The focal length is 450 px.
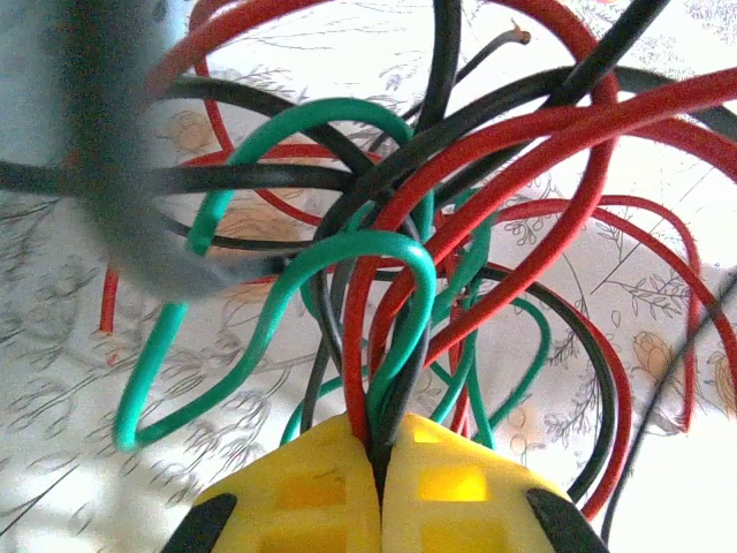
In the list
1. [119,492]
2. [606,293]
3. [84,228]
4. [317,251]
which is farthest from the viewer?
[606,293]

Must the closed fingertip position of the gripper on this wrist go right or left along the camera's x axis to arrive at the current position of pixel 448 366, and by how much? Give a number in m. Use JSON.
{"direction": "right", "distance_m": 0.024}

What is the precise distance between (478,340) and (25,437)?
5.54 inches

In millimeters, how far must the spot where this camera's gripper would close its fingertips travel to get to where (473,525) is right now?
36

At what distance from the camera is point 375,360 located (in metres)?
0.079

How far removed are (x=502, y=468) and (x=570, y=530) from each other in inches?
0.61

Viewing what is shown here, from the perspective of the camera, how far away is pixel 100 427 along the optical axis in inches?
4.97

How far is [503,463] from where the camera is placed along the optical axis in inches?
2.79

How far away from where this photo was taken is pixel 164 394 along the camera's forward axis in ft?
0.438

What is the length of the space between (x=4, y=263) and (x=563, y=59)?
267 mm

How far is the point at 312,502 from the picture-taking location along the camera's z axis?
2.66 inches

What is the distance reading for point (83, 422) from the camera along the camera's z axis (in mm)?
126

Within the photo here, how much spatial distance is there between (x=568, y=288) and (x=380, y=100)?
0.115 metres

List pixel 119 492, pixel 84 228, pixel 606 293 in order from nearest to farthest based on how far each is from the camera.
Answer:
pixel 119 492, pixel 84 228, pixel 606 293

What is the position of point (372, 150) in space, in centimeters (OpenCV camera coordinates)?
(0.0, -5.3, 18.8)

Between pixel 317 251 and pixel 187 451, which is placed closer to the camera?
pixel 317 251

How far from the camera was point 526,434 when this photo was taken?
151 mm

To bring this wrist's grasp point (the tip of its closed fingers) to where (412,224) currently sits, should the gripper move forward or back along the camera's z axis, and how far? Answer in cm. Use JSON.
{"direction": "back", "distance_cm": 2.0}

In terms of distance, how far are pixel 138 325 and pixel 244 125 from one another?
0.089 m

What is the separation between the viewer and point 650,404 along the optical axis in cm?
16.5

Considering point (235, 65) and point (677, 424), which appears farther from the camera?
point (235, 65)

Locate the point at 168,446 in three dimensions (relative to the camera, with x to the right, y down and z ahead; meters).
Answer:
(-0.059, 0.049, 0.128)

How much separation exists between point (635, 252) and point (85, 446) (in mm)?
215

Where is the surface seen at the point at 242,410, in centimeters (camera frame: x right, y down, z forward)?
(-4.0, 4.1, 13.6)

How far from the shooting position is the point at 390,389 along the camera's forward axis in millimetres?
77

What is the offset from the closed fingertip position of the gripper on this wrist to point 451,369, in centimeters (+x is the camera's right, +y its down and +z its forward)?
(2.4, -0.5, 4.9)

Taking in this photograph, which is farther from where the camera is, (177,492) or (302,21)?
(302,21)
